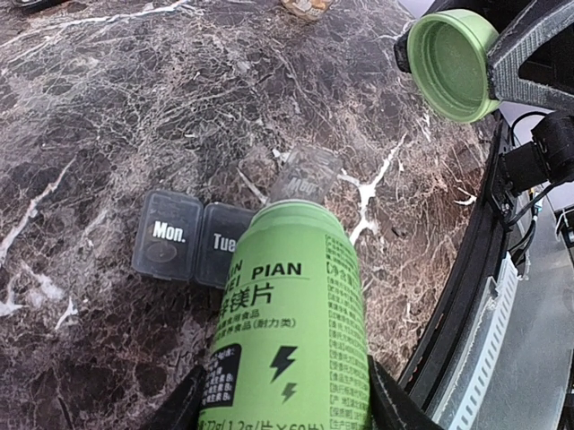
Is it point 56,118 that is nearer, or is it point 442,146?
point 56,118

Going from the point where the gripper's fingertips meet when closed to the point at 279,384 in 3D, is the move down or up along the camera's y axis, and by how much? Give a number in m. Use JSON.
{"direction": "up", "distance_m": 0.016}

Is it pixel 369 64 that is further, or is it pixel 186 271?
pixel 369 64

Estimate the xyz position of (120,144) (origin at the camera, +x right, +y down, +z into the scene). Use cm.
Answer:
(-8.9, -4.0, 15.4)

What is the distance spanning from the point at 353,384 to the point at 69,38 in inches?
9.78

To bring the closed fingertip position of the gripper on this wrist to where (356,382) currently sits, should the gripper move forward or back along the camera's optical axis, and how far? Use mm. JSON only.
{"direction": "back", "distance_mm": 24}

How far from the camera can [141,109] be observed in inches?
6.49

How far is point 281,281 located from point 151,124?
132mm

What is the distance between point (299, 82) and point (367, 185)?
0.323 ft

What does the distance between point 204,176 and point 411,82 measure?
0.942 feet

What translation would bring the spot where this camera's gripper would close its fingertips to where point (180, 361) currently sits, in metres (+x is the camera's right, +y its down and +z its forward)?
(-0.051, 0.018, 0.043)

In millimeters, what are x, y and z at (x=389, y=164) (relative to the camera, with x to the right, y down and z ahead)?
(94, -44, 249)

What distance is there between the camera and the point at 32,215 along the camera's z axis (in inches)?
4.76

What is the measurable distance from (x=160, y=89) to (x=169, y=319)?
0.138m

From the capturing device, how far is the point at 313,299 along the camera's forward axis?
0.081m

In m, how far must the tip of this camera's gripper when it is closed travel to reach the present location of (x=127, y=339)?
0.083

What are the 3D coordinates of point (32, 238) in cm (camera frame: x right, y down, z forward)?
(-12.2, 1.1, 11.8)

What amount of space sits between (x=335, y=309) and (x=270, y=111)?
16.2 centimetres

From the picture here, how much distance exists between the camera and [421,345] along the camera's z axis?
0.206m

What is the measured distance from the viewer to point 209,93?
0.622 ft

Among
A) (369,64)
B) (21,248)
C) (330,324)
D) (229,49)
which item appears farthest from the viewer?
(369,64)

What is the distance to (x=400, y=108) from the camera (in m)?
0.288

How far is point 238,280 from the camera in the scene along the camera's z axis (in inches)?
3.68

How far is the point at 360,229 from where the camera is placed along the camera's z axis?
21.1cm

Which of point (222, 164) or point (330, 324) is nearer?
point (330, 324)

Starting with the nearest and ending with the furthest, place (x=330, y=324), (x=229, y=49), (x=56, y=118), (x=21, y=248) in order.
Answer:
1. (x=330, y=324)
2. (x=21, y=248)
3. (x=56, y=118)
4. (x=229, y=49)

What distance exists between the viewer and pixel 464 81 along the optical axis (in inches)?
4.58
